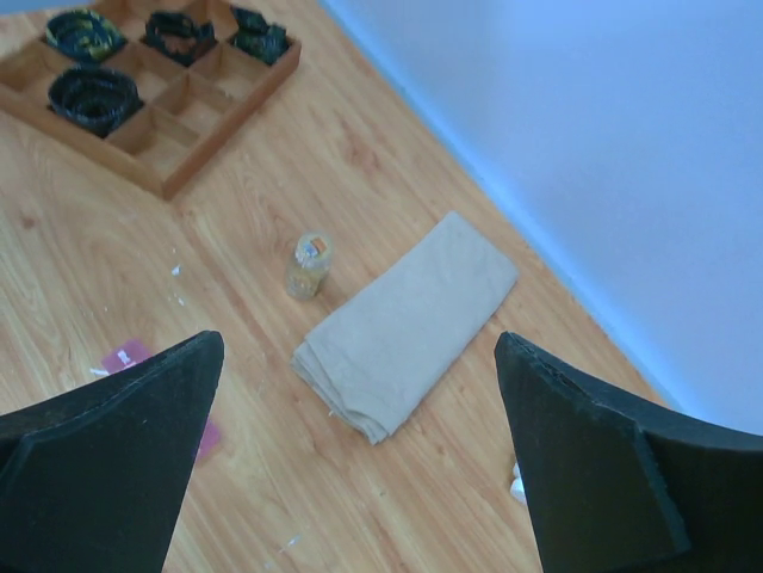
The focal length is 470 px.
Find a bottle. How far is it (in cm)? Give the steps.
Location: (308, 267)
Endpoints: (291, 259), (327, 272)
Size in the image = √((327 − 291)² + (272 − 259)²) = 38 px
Real size ≈ 4.4 cm
Distance from the camera = focal length × real size / size in the image = 470 × 4.4 / 38 = 54.4 cm
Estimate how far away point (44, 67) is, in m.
0.618
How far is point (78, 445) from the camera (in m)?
0.080
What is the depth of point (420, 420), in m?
0.561
